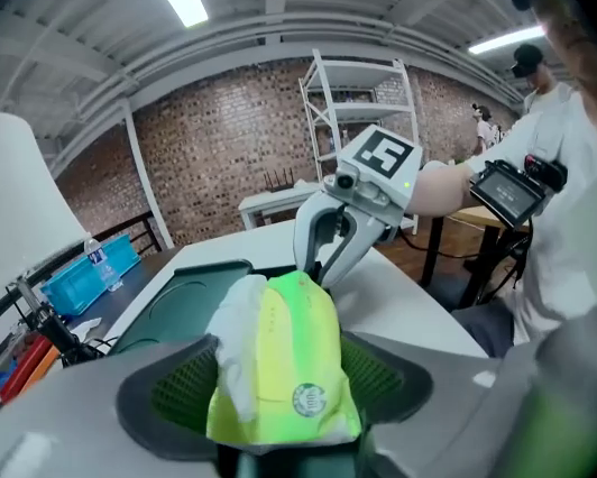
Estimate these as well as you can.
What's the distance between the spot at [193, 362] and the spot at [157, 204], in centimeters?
264.8 cm
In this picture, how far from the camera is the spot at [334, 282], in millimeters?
158 mm
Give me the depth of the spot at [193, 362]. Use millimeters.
54 mm
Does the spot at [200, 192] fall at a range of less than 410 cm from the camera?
Yes
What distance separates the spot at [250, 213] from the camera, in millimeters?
1499 mm
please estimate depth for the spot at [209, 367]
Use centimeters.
6.4 cm
